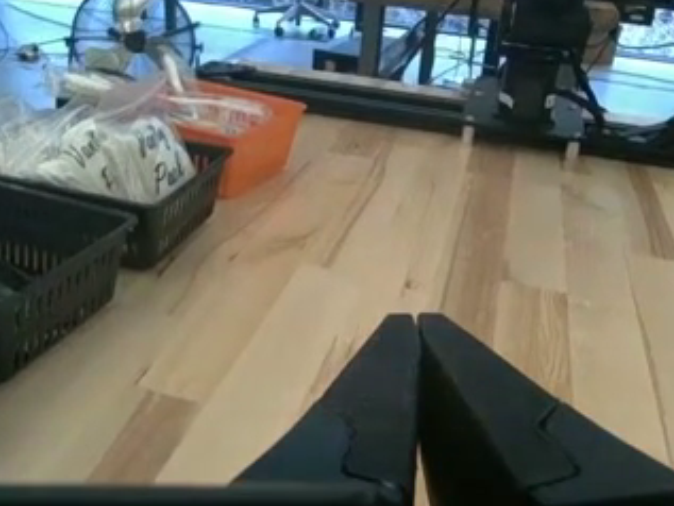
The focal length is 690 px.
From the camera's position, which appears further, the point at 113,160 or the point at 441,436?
the point at 113,160

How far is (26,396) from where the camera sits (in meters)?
0.34

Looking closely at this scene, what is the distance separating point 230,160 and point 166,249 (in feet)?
0.33

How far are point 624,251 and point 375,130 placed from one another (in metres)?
0.31

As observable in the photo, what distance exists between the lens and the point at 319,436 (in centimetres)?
6.6

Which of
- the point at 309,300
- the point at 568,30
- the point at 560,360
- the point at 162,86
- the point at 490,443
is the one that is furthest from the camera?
the point at 568,30

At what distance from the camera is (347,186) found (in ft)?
1.96

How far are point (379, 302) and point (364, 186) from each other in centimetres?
18.8

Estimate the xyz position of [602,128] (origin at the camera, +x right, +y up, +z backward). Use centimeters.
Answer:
(28.0, 13.1, -71.0)

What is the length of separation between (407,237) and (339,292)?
9.7 centimetres

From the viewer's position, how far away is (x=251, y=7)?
14.545 feet

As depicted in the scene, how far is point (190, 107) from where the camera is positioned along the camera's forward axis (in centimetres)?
54.6

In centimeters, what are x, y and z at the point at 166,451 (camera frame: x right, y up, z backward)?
(-7.6, -8.9, -31.5)

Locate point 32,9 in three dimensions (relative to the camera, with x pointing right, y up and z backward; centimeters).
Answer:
(-200.3, 160.8, -452.2)

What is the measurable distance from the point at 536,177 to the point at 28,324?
465 millimetres

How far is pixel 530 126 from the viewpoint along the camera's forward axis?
2.333ft

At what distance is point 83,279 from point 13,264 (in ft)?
0.29

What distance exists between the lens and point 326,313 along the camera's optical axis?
16.49 inches

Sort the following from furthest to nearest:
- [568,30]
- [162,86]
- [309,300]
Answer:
1. [568,30]
2. [162,86]
3. [309,300]

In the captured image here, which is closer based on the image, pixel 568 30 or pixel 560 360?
pixel 560 360

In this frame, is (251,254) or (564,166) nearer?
(251,254)

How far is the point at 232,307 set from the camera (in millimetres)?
420

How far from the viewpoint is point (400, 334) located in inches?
3.77
